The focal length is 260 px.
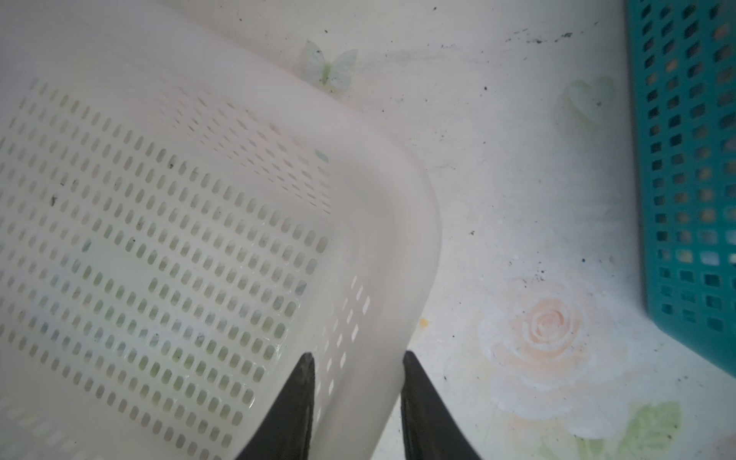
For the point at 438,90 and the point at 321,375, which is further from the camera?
the point at 438,90

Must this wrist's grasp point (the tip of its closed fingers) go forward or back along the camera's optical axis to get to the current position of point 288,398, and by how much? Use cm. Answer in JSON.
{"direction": "back", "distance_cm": 2.3}

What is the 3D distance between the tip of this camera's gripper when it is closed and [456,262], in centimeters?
11.7

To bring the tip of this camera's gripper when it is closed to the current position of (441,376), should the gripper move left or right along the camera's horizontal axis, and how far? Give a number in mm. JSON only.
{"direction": "right", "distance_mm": 59}

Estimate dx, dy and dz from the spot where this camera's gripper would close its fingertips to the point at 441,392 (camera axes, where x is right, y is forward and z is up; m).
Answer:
(0.059, 0.087, -0.062)

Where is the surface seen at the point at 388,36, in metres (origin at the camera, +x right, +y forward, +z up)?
(0.022, 0.194, 0.129)

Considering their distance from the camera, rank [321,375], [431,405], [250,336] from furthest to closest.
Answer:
[250,336] > [321,375] > [431,405]

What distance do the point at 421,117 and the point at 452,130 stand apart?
2.4 centimetres

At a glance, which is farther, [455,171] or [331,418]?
[455,171]

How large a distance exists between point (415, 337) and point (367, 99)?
16.5 centimetres

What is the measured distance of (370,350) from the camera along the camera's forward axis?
3.19 inches

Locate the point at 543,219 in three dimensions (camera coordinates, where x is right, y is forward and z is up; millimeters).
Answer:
(132, 184, 1)

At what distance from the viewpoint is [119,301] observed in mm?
186

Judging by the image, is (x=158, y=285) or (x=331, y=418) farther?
(x=158, y=285)

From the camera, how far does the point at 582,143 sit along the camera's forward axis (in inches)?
7.33

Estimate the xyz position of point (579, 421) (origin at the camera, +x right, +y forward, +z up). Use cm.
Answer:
(15.2, 17.8, -12.9)

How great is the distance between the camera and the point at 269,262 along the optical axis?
187 millimetres

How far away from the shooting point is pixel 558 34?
0.623 ft

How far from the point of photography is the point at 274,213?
0.188 m

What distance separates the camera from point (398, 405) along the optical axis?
17.8 cm

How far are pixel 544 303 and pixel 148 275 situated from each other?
0.929 feet

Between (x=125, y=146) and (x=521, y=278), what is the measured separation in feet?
0.987

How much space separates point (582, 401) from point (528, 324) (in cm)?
6.0

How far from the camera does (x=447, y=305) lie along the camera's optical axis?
0.184 m

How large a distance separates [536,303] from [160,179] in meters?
0.283

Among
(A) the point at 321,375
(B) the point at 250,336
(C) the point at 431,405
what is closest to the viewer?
(C) the point at 431,405

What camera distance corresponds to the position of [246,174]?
190 mm
